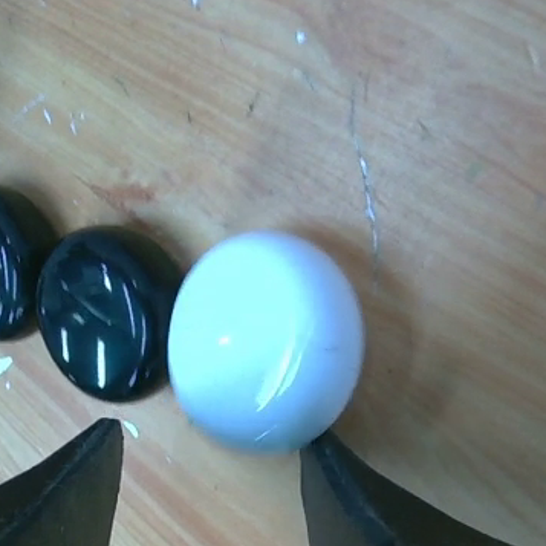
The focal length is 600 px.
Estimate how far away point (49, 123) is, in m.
0.172
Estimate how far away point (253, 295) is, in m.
0.120
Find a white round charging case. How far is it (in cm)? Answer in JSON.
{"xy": [265, 341], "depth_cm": 11.8}
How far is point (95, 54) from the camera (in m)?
0.156
